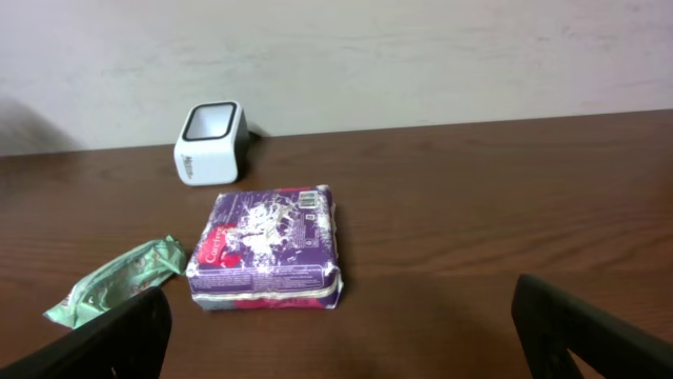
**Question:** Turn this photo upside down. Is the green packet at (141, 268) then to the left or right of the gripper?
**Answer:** right

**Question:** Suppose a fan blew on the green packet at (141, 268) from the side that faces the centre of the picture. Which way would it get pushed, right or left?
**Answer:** left

